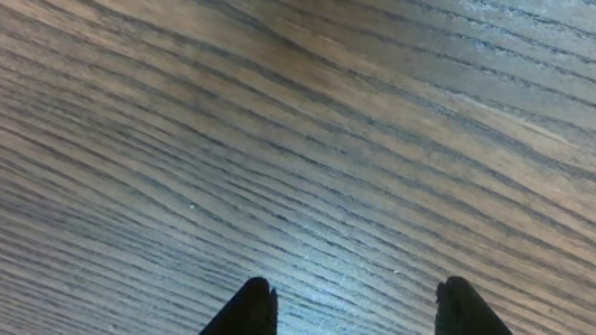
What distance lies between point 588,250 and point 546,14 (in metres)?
0.07

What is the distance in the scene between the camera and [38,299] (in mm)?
166

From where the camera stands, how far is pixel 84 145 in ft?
0.48

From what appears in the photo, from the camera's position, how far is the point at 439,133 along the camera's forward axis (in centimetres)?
13.1

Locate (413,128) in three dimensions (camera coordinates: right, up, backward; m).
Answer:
(0.031, 0.010, -0.132)

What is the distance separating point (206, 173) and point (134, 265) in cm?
3.8

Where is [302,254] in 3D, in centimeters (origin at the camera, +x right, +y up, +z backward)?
(0.2, -2.5, -15.0)

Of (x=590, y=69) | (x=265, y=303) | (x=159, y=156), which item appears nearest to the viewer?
(x=265, y=303)

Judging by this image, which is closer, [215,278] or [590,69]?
[590,69]

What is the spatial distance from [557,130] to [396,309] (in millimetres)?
70

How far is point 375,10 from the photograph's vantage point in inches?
4.80

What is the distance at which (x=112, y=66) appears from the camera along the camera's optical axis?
0.14 meters

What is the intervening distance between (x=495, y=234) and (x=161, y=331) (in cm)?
10.6

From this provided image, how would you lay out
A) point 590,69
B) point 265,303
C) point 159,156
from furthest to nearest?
point 159,156 → point 590,69 → point 265,303

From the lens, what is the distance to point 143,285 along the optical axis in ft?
0.53

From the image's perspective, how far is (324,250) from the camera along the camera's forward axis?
5.84 inches

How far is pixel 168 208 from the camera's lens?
0.15 metres

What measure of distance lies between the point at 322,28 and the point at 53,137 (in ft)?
0.26

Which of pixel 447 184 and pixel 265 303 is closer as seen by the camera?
pixel 265 303

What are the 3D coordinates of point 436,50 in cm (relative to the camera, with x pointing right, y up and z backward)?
(3.5, 3.0, -12.4)

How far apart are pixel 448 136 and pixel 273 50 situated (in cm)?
5.1

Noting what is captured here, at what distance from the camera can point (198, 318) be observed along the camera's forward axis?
16.2 cm

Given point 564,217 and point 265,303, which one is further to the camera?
point 564,217
